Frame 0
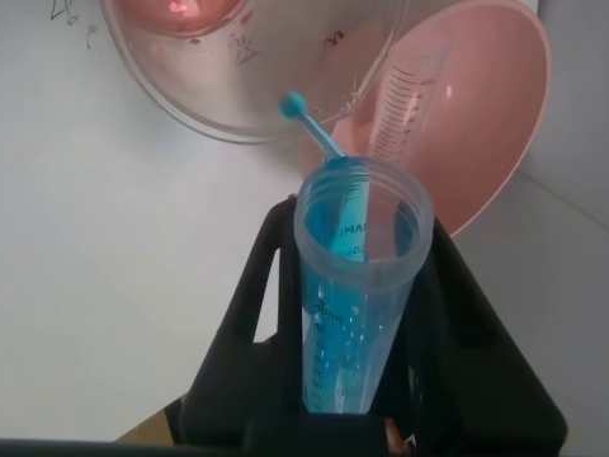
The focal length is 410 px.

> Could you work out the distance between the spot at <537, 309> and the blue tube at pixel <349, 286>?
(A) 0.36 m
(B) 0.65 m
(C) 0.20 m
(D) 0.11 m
A
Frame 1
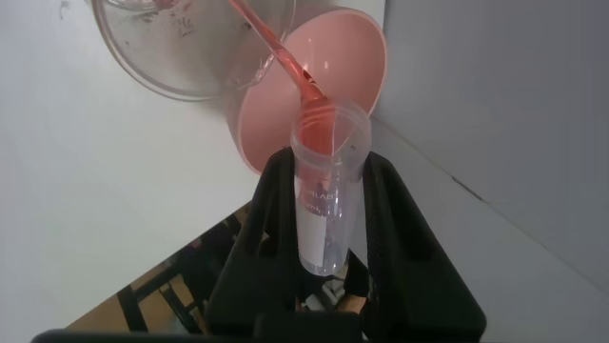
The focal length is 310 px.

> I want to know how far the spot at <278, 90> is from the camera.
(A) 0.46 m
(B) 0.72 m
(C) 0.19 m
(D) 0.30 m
D
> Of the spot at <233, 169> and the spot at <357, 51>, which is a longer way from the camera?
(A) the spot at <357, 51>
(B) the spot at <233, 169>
B
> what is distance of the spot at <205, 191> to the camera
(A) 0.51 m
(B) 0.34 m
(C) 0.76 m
B
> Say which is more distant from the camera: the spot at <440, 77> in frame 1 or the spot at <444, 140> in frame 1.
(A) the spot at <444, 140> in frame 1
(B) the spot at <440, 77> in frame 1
A
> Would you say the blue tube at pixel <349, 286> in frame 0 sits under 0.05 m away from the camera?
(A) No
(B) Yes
A
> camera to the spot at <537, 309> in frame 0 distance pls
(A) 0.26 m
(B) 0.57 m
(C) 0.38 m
C
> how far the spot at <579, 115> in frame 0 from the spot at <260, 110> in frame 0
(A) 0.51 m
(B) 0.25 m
B
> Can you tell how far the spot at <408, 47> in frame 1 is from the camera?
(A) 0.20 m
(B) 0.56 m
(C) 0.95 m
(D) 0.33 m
D
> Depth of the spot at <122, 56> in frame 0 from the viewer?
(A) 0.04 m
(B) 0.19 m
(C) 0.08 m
B
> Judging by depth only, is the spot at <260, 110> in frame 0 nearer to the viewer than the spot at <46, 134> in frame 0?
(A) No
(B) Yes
A
